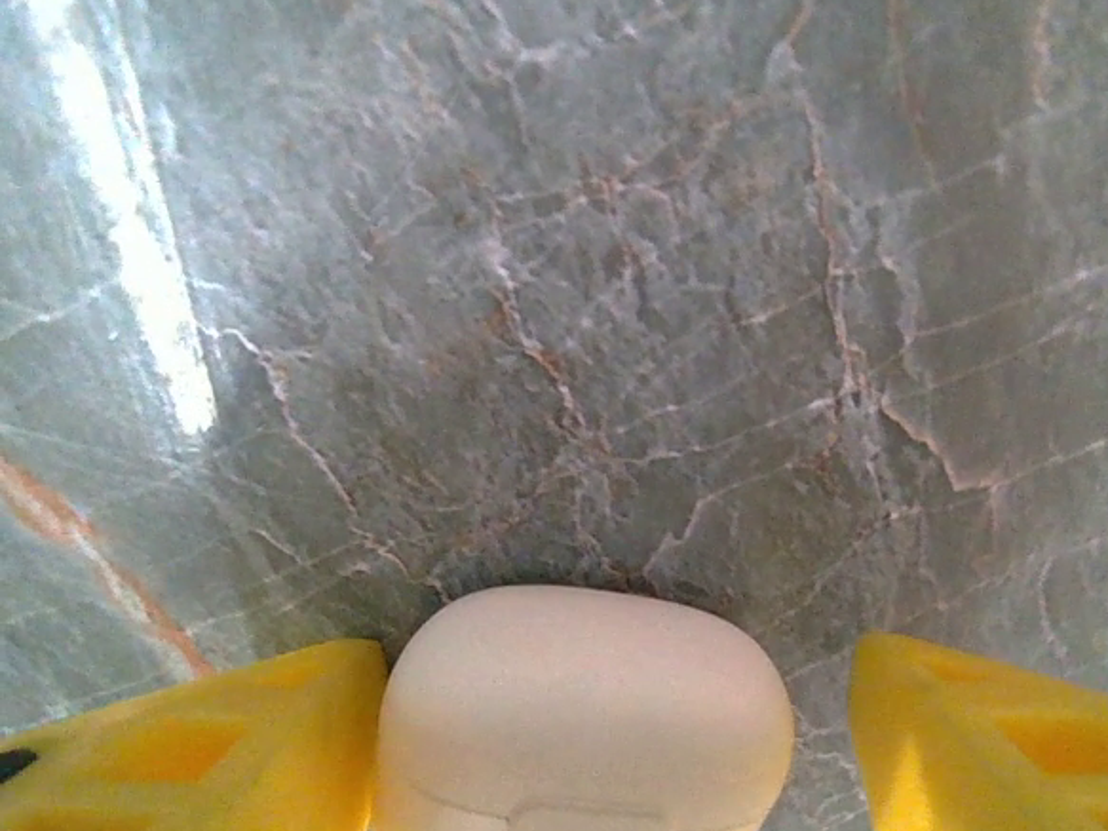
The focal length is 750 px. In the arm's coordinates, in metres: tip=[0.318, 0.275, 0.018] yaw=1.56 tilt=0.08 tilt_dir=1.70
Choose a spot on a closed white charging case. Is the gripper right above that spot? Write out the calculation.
Closed white charging case: pixel (580, 710)
Spot straight below the gripper: (618, 668)
Offset right in the picture: about -0.005 m
Offset up in the picture: about 0.009 m, ignoring height (the point only appears below the landing spot because of the viewpoint)
Picture right, in the arm's axes = (cos(yaw), sin(yaw)) = (cos(1.56), sin(1.56)) = (0.011, 1.000)
Picture up, in the arm's axes = (-sin(yaw), cos(yaw)) = (-1.000, 0.011)
Move = offset right * picture right + offset up * picture up = -0.005 * (0.011, 1.000) + 0.009 * (-1.000, 0.011) = (-0.009, -0.005) m
Target = tip + move = (0.318, 0.275) + (-0.009, -0.005) = (0.309, 0.270) m
Length of the move = sqrt((-0.009)^2 + (-0.005)^2) = 0.010 m
Lined up (within 0.02 m)? 0.010 < 0.02, so yes
